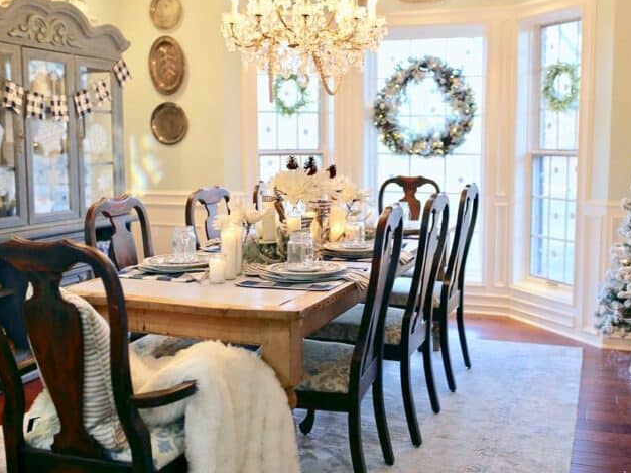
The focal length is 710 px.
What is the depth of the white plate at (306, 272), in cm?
284.0
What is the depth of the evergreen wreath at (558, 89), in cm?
516.8
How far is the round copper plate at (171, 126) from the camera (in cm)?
562.1
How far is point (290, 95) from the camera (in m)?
5.809
